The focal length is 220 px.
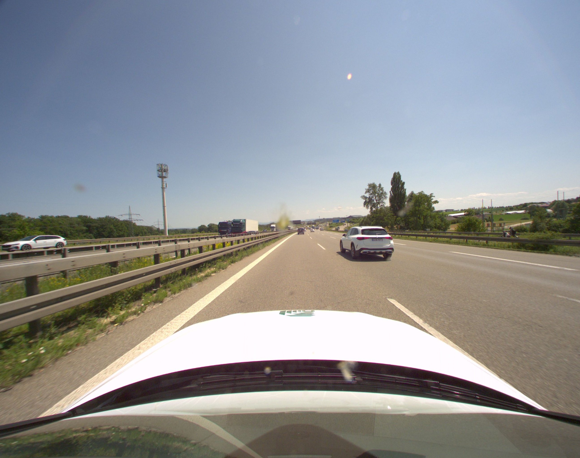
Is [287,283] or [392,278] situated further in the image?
[392,278]

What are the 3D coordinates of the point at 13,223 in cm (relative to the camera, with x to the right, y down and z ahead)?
(-4840, -71, 3748)

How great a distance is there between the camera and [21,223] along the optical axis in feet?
125

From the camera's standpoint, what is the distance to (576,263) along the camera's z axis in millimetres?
8512

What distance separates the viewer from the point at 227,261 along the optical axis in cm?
1036

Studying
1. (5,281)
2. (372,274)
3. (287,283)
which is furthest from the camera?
(372,274)

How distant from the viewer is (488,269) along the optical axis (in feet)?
25.1

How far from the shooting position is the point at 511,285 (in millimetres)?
5501

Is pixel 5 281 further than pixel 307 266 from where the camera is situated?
No

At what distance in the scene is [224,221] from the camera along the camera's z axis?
51440mm

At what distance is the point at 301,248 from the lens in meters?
17.0

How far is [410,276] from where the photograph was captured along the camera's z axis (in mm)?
6802

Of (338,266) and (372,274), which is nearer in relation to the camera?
(372,274)

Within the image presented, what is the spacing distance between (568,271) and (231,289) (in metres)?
10.8

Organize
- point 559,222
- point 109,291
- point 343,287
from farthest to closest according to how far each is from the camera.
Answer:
1. point 559,222
2. point 343,287
3. point 109,291

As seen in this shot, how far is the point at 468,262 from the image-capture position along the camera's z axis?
9.12 meters

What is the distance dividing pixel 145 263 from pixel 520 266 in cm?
1413

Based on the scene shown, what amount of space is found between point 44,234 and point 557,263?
64777mm

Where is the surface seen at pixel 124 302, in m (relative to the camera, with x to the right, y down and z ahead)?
(-3.36, 1.45, 4.31)

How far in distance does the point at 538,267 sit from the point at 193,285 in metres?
11.9

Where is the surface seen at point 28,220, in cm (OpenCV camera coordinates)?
(-4754, -128, 3883)

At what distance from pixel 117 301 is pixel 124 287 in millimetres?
351

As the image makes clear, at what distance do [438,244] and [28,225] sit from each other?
6266 centimetres
